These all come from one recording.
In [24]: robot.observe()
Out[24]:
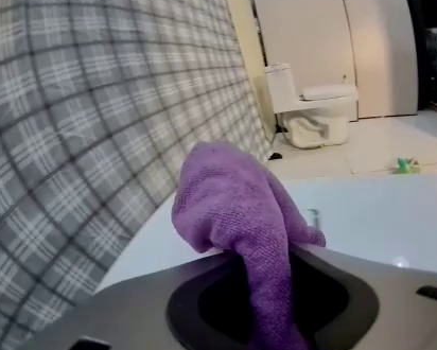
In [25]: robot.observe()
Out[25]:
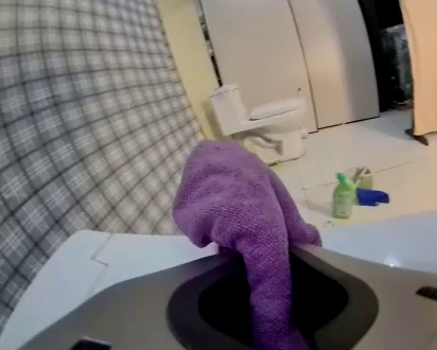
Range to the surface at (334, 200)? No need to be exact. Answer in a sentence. The image puts the surface at (334, 200) at a depth of 532 mm.
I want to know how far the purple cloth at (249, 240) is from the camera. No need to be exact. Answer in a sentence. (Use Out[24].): From the lens, the purple cloth at (249, 240) is about 77 mm away.
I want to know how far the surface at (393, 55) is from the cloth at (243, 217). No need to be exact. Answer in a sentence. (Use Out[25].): Measured in 3D, the distance from the surface at (393, 55) to the cloth at (243, 217) is 2352 mm.
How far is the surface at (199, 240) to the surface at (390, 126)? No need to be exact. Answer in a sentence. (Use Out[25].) Measured point to point, the surface at (199, 240) and the surface at (390, 126) are 1789 mm apart.
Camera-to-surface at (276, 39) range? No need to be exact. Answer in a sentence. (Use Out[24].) The surface at (276, 39) is at a depth of 1212 mm.
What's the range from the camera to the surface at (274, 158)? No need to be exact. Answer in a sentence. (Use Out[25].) The distance between the camera and the surface at (274, 158) comes out to 1198 mm.
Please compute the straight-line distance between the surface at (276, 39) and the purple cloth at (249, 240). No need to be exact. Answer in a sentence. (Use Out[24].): The surface at (276, 39) and the purple cloth at (249, 240) are 1846 mm apart.
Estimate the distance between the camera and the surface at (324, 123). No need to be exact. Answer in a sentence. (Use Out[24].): From the lens, the surface at (324, 123) is about 964 mm away.
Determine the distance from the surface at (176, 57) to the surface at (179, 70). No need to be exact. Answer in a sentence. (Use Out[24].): The straight-line distance between the surface at (176, 57) and the surface at (179, 70) is 36 mm.
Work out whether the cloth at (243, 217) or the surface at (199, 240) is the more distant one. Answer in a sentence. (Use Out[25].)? Of the two, the cloth at (243, 217) and the surface at (199, 240), the farther is the surface at (199, 240).
